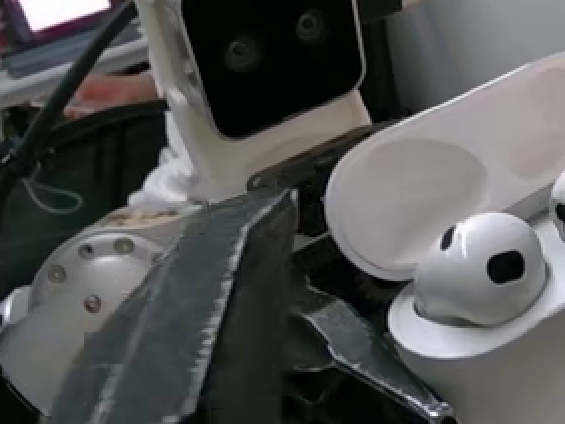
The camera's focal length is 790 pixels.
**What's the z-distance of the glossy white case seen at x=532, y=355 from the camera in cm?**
11.0

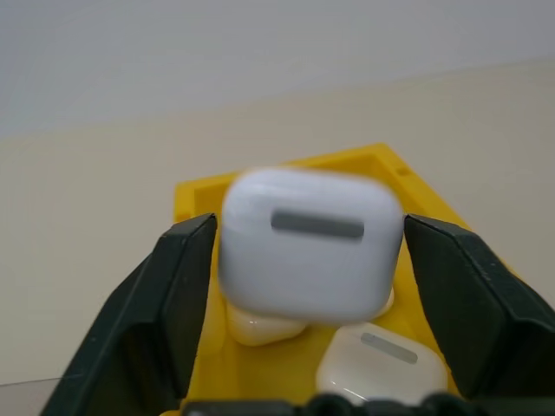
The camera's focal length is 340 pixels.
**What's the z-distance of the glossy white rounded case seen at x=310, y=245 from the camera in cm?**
8.9

